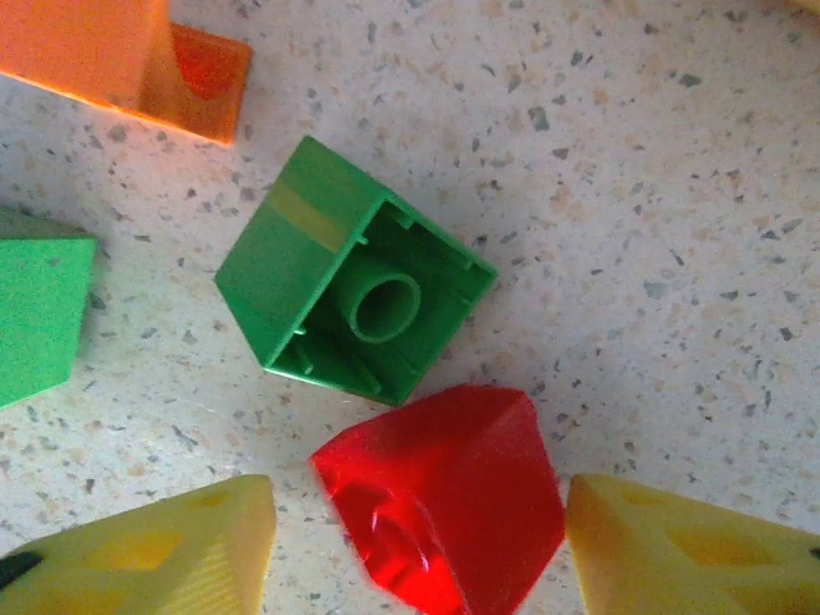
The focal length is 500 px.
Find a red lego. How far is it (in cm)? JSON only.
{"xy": [442, 487], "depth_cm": 7.8}
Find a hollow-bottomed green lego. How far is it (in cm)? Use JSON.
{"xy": [349, 291], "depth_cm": 7.9}
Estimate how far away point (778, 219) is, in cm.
9.5
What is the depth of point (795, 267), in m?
0.096
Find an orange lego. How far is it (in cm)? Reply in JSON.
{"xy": [115, 54], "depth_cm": 6.7}
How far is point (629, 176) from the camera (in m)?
0.095
